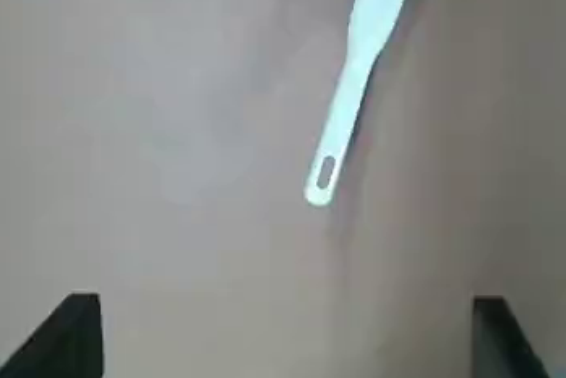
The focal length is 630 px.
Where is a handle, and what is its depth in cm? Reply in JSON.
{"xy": [338, 133], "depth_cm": 52.0}
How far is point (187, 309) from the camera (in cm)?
64.1
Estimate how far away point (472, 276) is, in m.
0.629
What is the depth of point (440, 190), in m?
0.604
